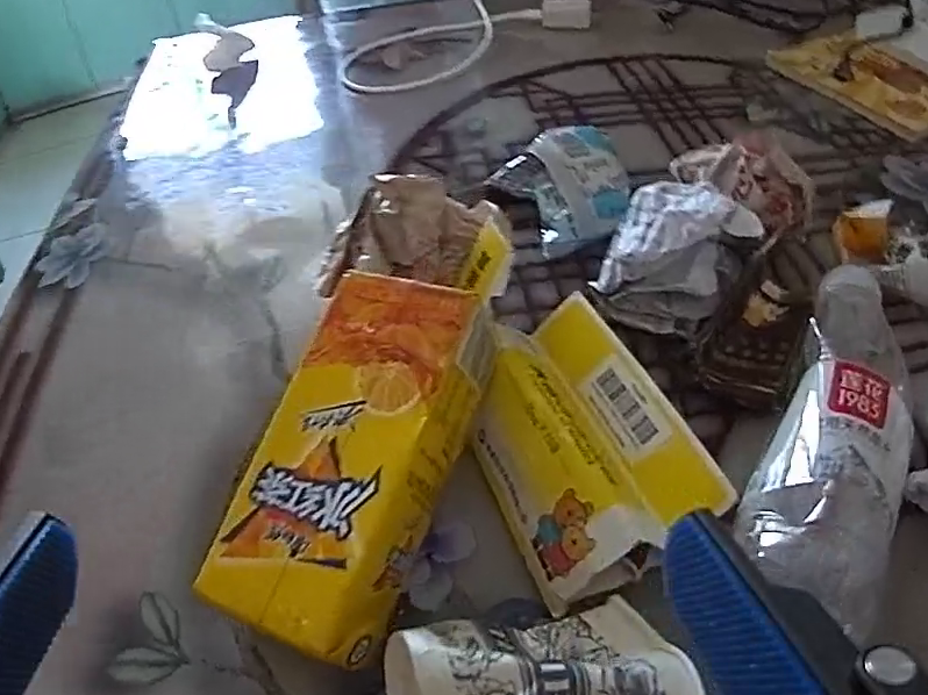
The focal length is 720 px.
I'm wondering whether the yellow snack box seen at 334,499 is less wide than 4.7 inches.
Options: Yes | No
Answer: Yes
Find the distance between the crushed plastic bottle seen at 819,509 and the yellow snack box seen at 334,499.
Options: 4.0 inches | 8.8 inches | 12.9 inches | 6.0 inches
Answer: 6.0 inches
